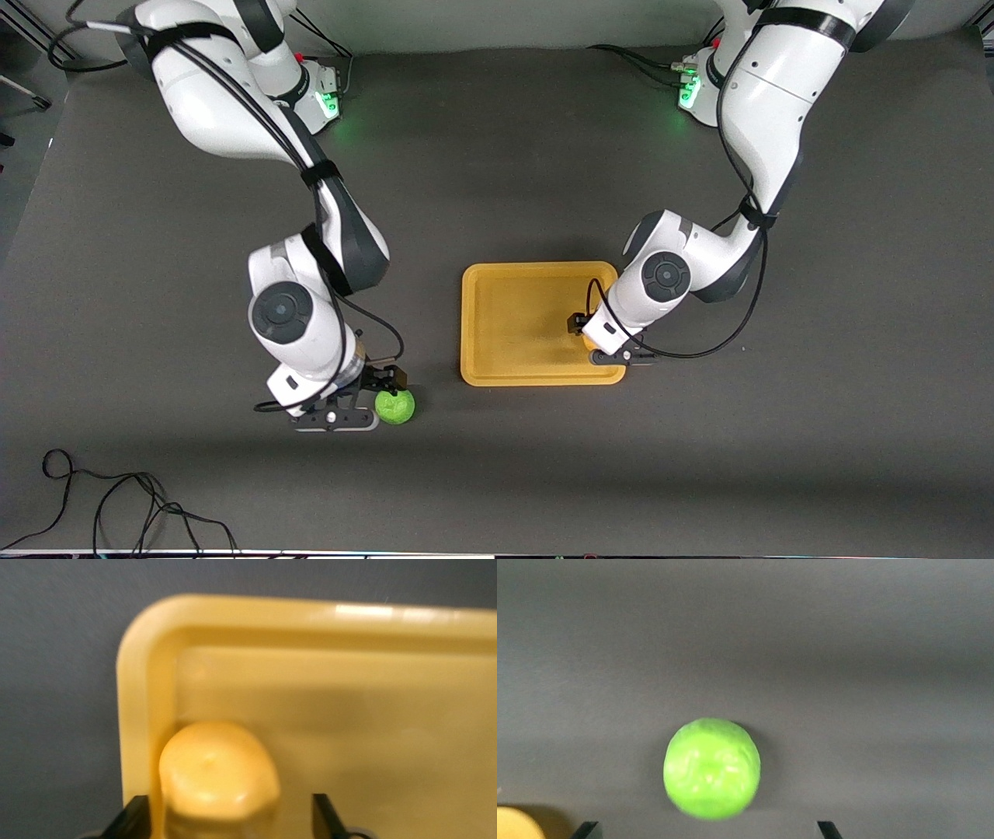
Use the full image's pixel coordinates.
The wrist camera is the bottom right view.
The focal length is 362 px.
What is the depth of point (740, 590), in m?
0.303
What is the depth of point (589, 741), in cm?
30.7
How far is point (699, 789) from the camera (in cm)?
23.8
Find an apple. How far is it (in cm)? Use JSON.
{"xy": [713, 767], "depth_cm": 23.6}
